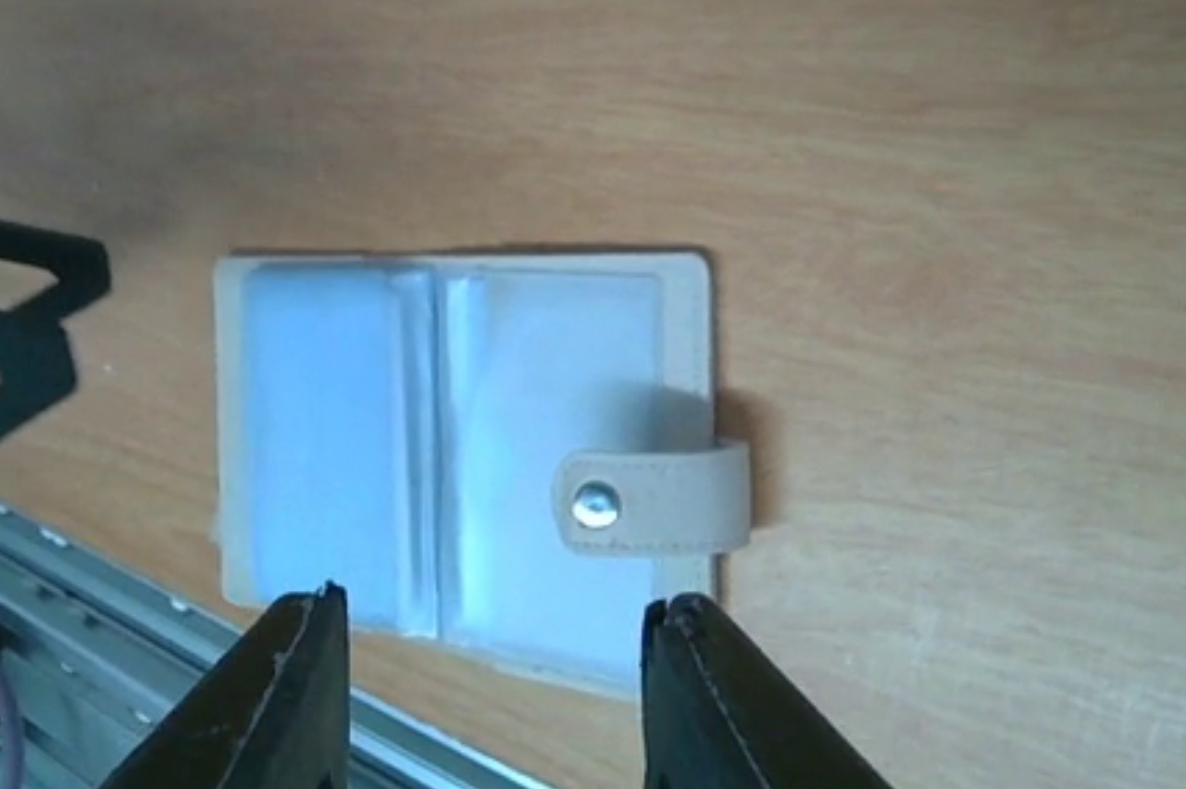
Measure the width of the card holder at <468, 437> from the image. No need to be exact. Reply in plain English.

10 centimeters or so.

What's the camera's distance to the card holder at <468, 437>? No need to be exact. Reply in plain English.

Maybe 27 centimeters.

